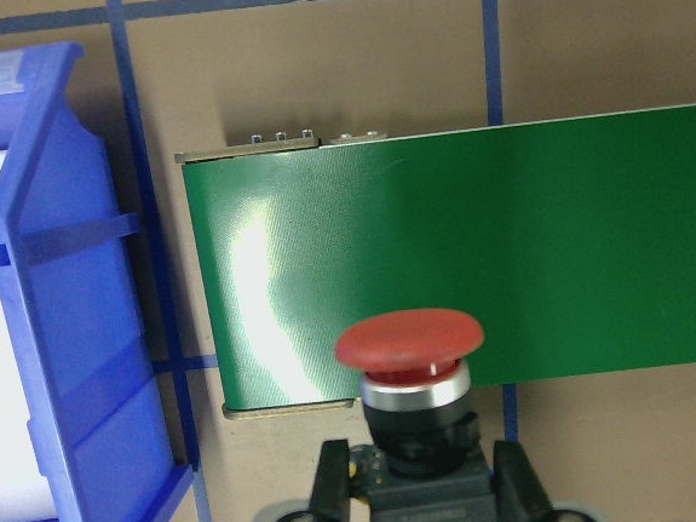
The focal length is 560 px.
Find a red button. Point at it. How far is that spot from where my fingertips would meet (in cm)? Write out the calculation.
Where the fingertips would meet: at (429, 472), depth ~ 16.0 cm
Red button: at (413, 340), depth ~ 14.0 cm
Forward = object depth - fingertip depth = 14.0 - 16.0 = -2.0 cm
Right of the fingertips ~ -0.6 cm
Down from the fingertips ~ -4.0 cm
Distance = sqrt(forward**2 + right**2 + down**2) = sqrt((-2.0)**2 + (-0.6)**2 + (-4.0)**2) = 4.5 cm
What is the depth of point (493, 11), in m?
0.36
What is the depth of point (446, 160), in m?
0.31
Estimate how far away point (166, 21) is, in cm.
36.1
